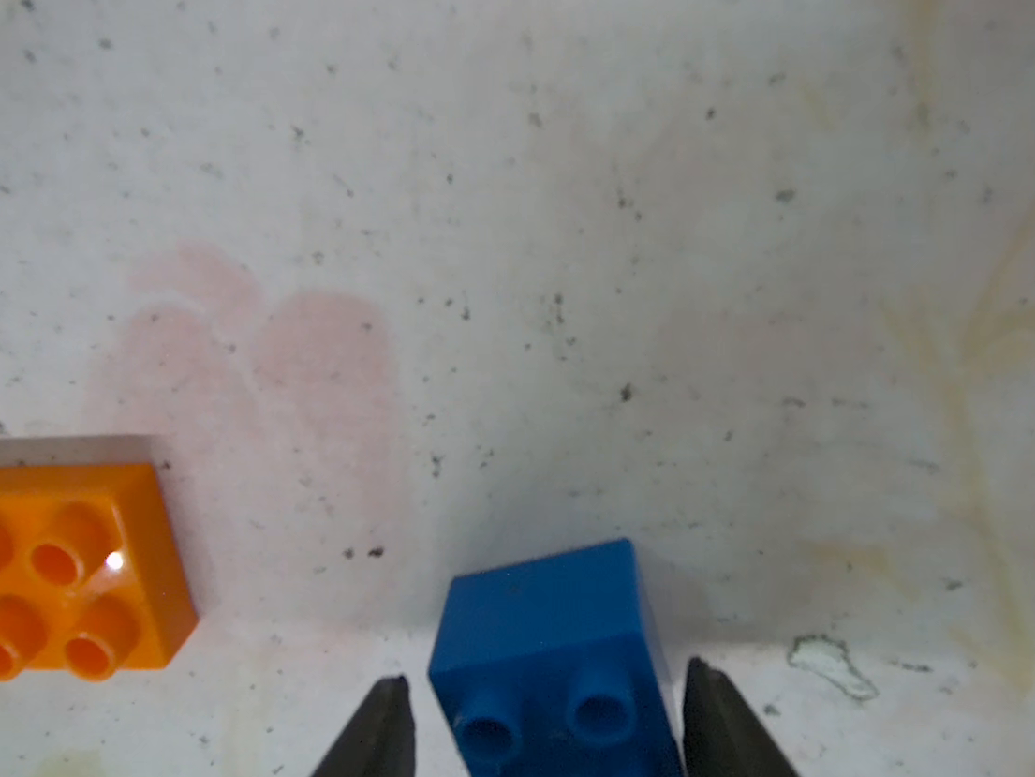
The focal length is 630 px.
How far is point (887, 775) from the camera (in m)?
0.12
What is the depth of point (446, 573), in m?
0.11
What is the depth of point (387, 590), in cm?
10.9
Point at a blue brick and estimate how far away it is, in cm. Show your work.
Position in the image: (554, 656)
Opposite edges: (448, 723), (658, 677)
Apparent size = √((658 - 448)² + (723 - 677)²) = 215 px
True size ≈ 2.9 cm
Distance = focal length × true size / apparent size = 630 × 2.9 / 215 = 8.5 cm
